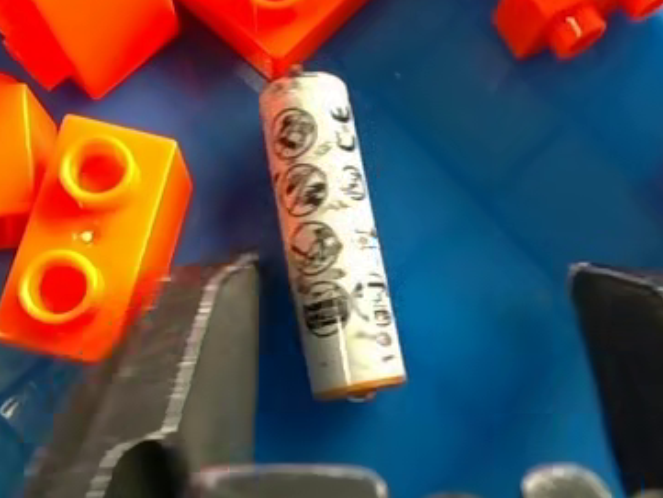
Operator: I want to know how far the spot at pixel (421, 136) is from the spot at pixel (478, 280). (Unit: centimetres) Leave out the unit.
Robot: 2.6
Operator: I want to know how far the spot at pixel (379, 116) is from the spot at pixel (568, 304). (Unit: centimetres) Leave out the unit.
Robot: 4.4
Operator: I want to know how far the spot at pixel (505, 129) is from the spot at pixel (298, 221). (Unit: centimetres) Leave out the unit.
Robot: 4.3
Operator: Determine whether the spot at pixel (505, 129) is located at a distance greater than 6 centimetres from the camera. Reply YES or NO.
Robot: YES
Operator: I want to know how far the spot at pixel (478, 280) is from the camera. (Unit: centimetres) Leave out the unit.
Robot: 11.5
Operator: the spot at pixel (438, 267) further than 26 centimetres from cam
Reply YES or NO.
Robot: NO
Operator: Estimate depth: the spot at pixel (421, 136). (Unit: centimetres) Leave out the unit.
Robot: 12.1
